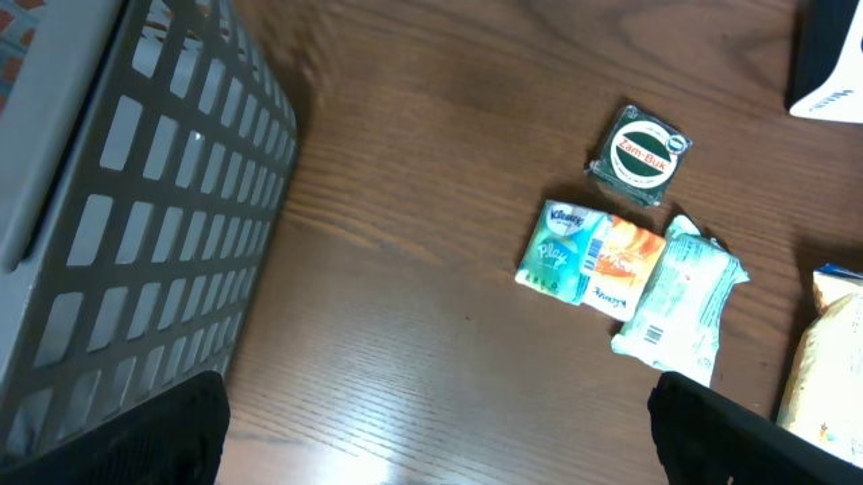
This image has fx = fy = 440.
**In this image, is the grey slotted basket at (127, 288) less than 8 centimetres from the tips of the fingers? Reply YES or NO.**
NO

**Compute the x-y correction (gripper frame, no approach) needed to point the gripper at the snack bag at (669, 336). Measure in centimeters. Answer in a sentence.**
Move the gripper 18.7 centimetres right and 14.7 centimetres down.

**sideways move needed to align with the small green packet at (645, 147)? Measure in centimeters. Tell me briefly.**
Best guess: 17.3 centimetres right.

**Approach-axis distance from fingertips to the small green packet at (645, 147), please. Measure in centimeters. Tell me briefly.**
Approximately 28.6 centimetres.

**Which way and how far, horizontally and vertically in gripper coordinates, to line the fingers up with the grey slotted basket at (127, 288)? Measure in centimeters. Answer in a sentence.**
Shift 13.3 centimetres left and 2.9 centimetres down.

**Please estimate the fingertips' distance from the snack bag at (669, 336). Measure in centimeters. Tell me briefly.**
My estimate: 31.7 centimetres.

